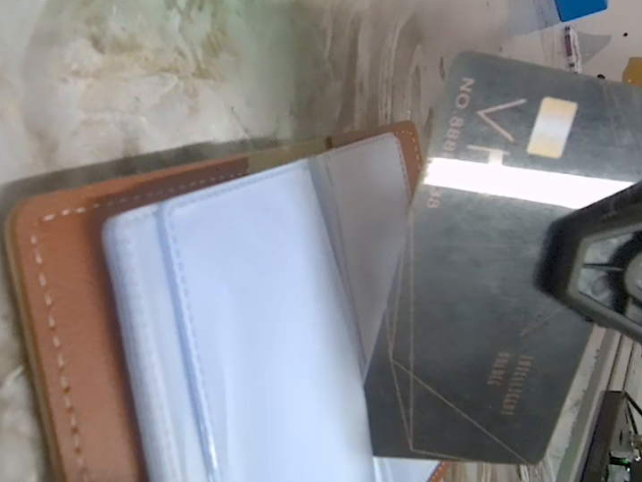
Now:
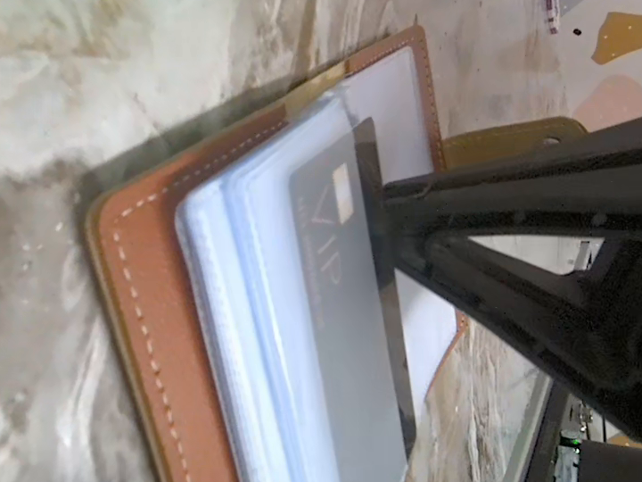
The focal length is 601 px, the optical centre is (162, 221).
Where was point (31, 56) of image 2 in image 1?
[167, 76]
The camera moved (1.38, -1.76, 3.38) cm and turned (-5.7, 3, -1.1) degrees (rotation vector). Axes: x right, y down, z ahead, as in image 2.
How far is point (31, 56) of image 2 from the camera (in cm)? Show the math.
Match in image 1: (167, 76)
Lens distortion: small, but non-square pixels can throw off triangulation
Depth by eye ~ 8.5 cm
